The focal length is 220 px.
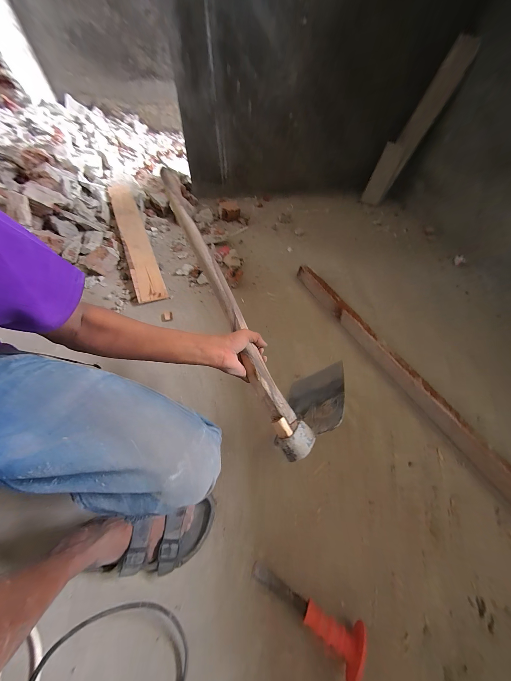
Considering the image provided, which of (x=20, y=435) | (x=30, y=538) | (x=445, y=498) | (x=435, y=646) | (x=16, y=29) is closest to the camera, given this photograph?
(x=20, y=435)

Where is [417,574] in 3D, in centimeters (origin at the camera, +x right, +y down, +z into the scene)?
(32.1, 46.3, 43.7)

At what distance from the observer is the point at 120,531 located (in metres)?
0.386

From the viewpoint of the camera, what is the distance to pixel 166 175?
53.4cm

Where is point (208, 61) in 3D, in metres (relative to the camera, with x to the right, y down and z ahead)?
(-0.166, -0.984, 0.779)

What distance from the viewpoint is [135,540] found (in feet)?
1.298

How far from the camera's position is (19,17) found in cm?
114.0

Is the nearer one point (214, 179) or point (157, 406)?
point (157, 406)

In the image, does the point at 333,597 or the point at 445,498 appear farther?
the point at 445,498

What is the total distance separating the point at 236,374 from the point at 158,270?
67.1cm

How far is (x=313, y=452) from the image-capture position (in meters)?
0.540

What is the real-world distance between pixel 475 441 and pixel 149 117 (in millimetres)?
2379

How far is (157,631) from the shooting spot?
1.267ft

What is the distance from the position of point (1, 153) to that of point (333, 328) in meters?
1.354

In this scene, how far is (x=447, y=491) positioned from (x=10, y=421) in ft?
2.726

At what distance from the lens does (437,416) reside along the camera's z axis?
582 mm

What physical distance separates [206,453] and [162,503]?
0.070 m

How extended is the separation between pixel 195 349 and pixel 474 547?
0.711m

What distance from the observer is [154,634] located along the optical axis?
1.260 feet

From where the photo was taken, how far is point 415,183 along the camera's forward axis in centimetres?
120.9

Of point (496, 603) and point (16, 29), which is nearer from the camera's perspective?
point (496, 603)

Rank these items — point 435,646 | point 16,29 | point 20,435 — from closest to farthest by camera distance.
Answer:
point 20,435 < point 435,646 < point 16,29

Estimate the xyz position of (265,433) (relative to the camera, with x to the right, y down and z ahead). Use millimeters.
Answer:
(26, 234, 555)
